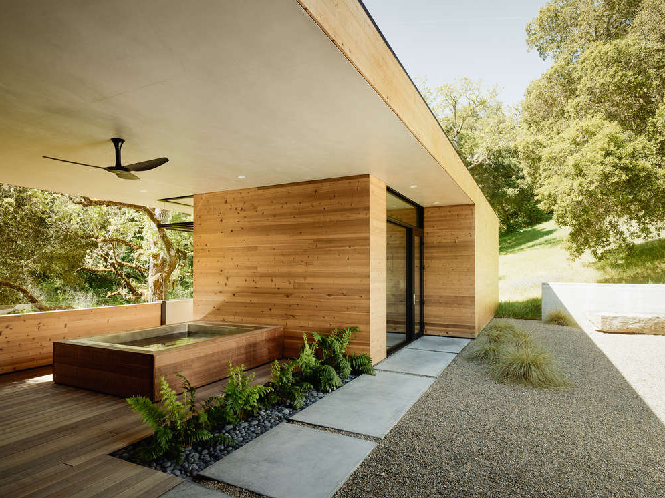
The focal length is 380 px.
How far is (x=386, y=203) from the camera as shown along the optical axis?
5.43 m

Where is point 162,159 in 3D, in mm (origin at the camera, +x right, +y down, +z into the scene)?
(-1511, -795, 3374)

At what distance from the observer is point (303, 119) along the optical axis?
3037 mm

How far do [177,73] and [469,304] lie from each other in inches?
242

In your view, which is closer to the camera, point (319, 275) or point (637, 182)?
point (319, 275)

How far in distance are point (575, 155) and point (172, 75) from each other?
10.4m

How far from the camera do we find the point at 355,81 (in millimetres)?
2377

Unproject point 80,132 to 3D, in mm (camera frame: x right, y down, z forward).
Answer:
(-2226, -1031, 3348)

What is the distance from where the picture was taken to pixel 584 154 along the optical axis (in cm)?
973

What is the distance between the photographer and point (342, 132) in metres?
3.30

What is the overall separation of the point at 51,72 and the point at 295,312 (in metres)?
3.68

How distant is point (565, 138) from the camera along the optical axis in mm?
10309

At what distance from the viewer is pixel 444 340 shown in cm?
671

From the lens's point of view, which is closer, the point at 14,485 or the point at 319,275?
the point at 14,485

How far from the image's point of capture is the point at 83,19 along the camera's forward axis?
1.79m

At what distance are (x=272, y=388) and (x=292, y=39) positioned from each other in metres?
2.91

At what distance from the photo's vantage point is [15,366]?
4649 millimetres

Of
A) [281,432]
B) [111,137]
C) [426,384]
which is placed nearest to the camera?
[281,432]

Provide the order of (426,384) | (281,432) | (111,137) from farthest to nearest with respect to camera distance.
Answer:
(426,384)
(111,137)
(281,432)

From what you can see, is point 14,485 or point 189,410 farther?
point 189,410

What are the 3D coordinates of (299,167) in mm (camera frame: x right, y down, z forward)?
(-394, -967, 4476)

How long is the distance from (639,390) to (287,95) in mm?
4540

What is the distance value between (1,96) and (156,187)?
10.5 feet
